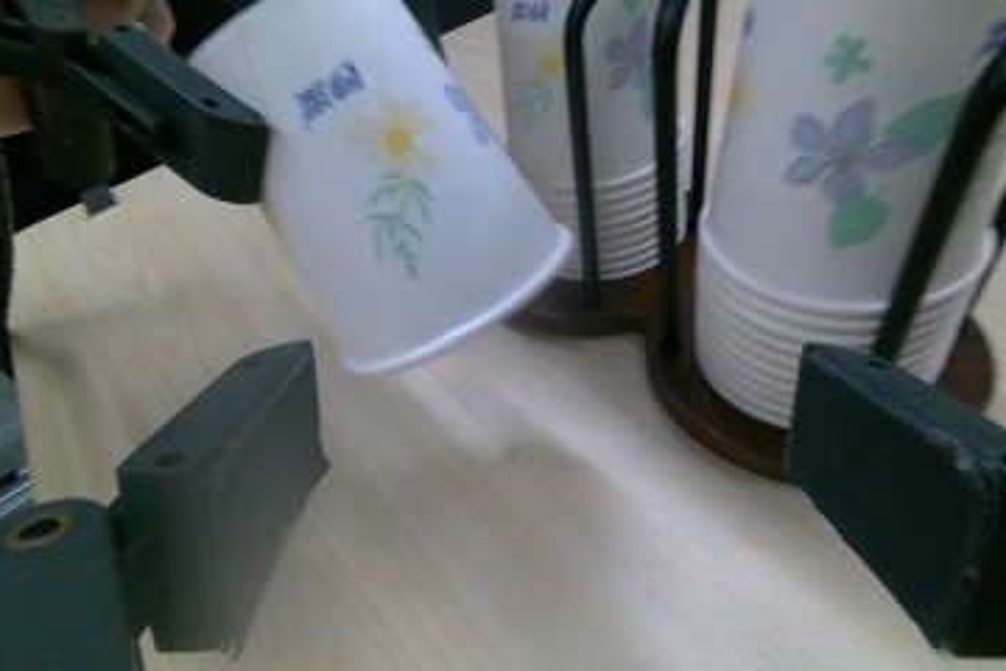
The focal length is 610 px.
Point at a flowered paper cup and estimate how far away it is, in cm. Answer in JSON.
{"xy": [428, 244], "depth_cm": 13.8}
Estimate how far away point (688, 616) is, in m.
0.163
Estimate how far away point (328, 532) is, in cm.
20.3
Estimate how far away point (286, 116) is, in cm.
12.7
